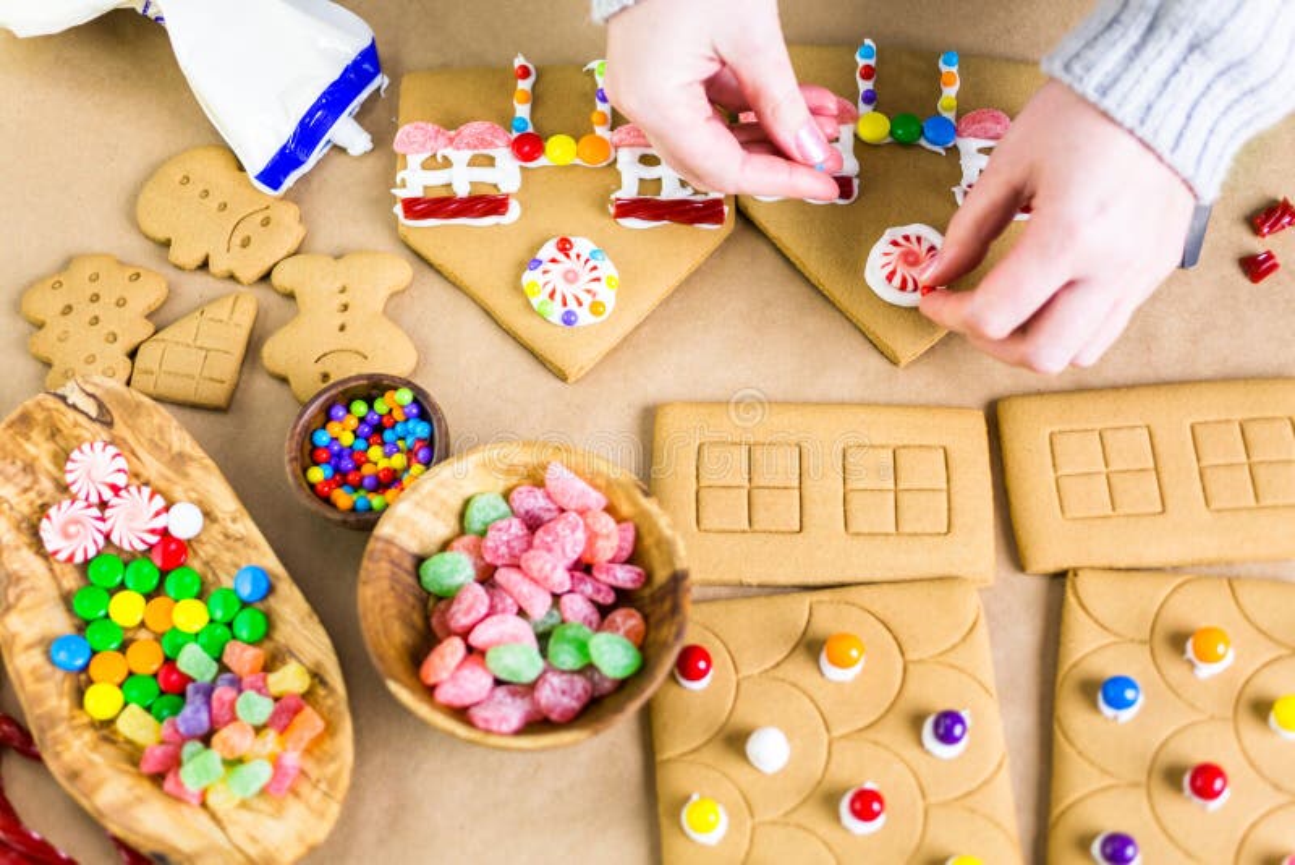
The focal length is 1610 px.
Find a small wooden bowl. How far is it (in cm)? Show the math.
Pixel: (445, 524)
Edges: (361, 579), (685, 588)
Span in the image = √((685 − 361)² + (588 − 579)²) = 324 px
Real span ≈ 11.2 cm
Distance = focal length × real span ÷ span in the image = 1610 × 11.2 ÷ 324 = 55.7 cm
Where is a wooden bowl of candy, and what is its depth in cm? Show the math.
Pixel: (523, 595)
Edges: (361, 611), (685, 579)
Span in the image = √((685 − 361)² + (611 − 579)²) = 326 px
Real span ≈ 11.2 cm
Distance = focal length × real span ÷ span in the image = 1610 × 11.2 ÷ 326 = 55.3 cm
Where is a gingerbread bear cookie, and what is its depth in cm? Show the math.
Pixel: (217, 216)
Edges: (144, 183), (293, 251)
Span in the image = √((293 − 144)² + (251 − 183)²) = 164 px
Real span ≈ 6.8 cm
Distance = focal length × real span ÷ span in the image = 1610 × 6.8 ÷ 164 = 66.8 cm
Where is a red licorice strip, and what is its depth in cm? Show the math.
Pixel: (672, 209)
Edges: (612, 208), (727, 213)
Span in the image = √((727 − 612)² + (213 − 208)²) = 115 px
Real span ≈ 4.7 cm
Distance = focal length × real span ÷ span in the image = 1610 × 4.7 ÷ 115 = 65.8 cm
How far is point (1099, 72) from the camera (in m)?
0.53
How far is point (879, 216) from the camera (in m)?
0.65
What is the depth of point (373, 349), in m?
0.64
